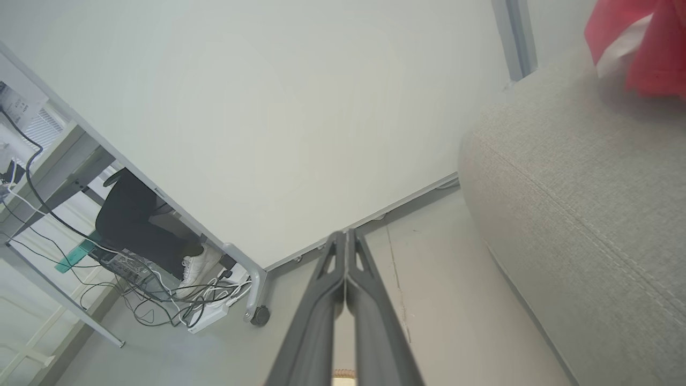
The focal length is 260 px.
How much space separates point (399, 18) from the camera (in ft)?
1.776

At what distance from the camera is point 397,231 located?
78.1cm

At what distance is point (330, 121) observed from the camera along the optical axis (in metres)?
0.649

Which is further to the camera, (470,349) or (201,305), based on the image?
(201,305)

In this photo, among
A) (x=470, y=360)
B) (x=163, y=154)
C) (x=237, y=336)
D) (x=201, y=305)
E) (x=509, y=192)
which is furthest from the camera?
(x=201, y=305)

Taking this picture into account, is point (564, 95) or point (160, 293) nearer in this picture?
point (564, 95)

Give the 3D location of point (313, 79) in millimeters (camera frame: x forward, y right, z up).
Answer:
(598, -65, 259)

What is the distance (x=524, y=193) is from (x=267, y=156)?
587 millimetres

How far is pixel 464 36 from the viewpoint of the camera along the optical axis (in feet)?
1.835

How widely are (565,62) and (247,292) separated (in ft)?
3.529

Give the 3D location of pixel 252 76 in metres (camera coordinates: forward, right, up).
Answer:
(0.591, -0.201, 0.261)

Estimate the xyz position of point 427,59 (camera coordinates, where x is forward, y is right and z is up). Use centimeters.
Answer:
(58.3, 19.2, 29.7)

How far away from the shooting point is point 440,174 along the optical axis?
73.2 cm

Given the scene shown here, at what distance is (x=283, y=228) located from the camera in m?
0.818

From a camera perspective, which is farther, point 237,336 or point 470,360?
point 237,336

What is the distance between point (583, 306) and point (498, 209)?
0.124 meters

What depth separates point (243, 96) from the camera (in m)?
0.611

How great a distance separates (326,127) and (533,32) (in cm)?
50.4

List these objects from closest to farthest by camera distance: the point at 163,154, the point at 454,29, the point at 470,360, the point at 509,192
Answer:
the point at 509,192 → the point at 470,360 → the point at 454,29 → the point at 163,154

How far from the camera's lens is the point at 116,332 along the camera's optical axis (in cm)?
141.5

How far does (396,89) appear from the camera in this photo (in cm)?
61.4

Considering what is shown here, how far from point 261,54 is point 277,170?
28.1 centimetres

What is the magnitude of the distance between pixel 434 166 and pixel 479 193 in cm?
39.8
